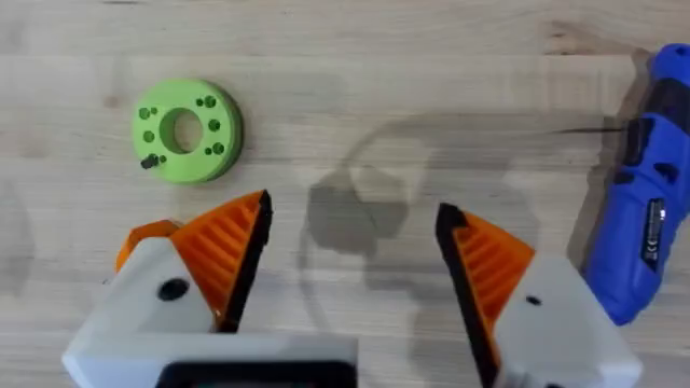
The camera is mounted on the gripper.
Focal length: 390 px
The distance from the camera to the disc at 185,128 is 13.4 in.
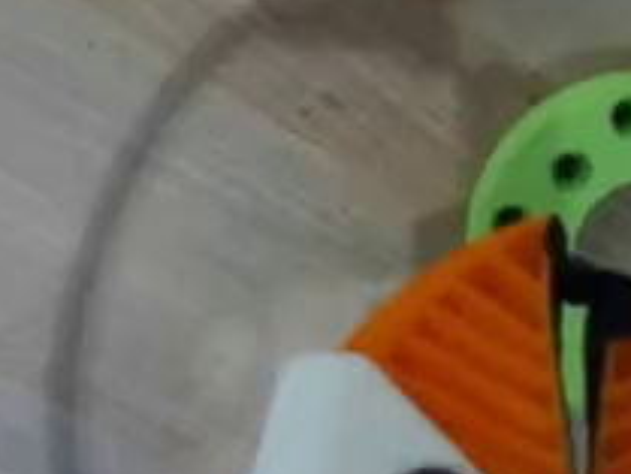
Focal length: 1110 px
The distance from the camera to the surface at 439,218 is 11.0 in.
